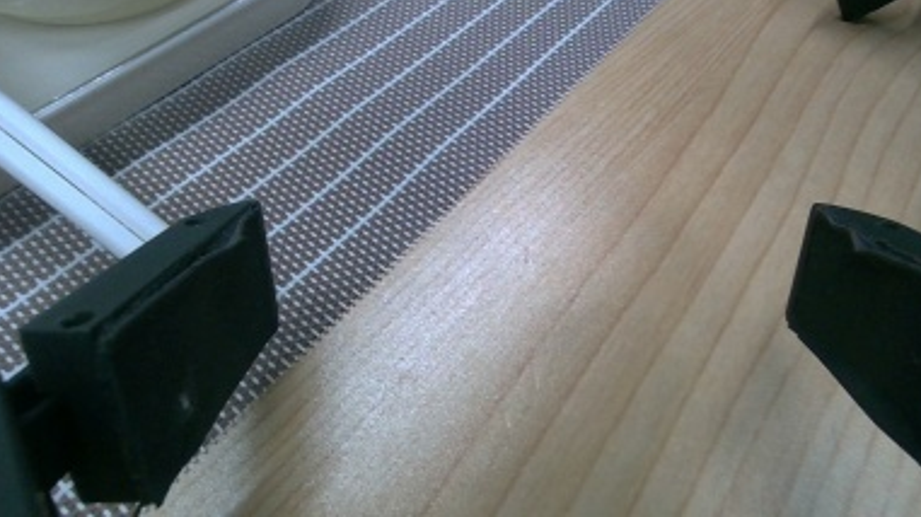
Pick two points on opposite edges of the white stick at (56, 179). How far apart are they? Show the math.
Real span ≈ 1.0 cm
Edges: (41, 199), (77, 154)
Span in the image = sqrt((77 - 41)^2 + (199 - 154)^2) = 58 px
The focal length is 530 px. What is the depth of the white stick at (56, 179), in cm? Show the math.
Distance = focal length * real span / span in the image = 530 * 1.0 / 58 = 9.1 cm
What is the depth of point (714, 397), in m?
0.109
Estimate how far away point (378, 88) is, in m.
0.142
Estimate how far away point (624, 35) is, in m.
0.165
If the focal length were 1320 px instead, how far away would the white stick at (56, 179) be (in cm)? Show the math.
Distance = focal length * real span / span in the image = 1320 * 1.0 / 58 = 22.8 cm
